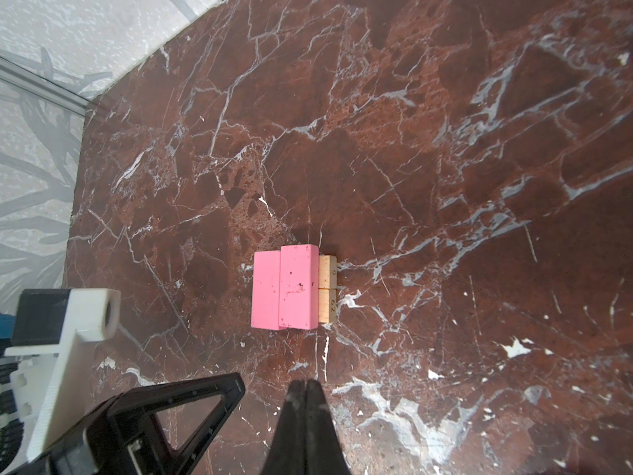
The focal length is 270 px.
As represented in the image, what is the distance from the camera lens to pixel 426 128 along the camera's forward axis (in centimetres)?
20.9

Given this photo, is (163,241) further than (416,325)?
Yes

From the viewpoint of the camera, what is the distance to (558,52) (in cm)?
17.7

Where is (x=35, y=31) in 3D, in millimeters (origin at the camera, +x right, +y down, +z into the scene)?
(-483, -333, 434)

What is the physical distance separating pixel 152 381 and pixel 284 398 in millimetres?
200

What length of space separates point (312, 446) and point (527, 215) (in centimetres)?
18.0

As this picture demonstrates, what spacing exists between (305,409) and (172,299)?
0.308 m

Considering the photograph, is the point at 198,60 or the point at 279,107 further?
the point at 198,60

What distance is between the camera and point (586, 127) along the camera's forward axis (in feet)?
0.544

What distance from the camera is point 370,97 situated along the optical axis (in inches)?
9.22

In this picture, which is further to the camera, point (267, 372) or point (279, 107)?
point (279, 107)

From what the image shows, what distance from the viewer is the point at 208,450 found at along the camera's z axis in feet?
0.871

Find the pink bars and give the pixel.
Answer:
(285, 288)

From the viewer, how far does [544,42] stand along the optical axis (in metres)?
0.181

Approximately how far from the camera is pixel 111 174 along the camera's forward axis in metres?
0.453

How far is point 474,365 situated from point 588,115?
0.154 m

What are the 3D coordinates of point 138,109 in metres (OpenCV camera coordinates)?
(-0.301, -0.202, 0.435)

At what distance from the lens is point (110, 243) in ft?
1.383
